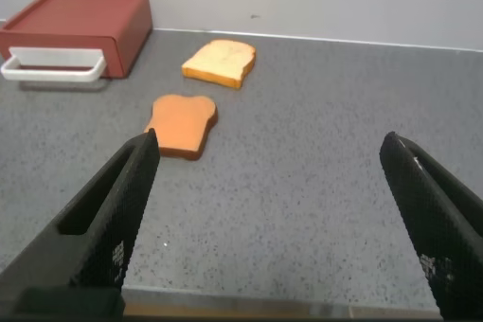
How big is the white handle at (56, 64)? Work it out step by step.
Real size ≈ 15.5 cm
Edge pixels: (5, 63), (105, 66)
Size in the image = √((105 - 5)² + (66 - 63)²) = 100 px
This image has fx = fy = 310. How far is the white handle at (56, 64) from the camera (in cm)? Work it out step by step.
Distance from the camera = focal length × real size / size in the image = 310 × 15.5 / 100 = 48.0 cm
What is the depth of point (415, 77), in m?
0.576
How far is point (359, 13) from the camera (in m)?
0.630
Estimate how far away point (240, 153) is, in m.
0.422
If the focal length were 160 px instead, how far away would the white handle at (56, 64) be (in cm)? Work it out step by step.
Distance from the camera = focal length × real size / size in the image = 160 × 15.5 / 100 = 24.8 cm
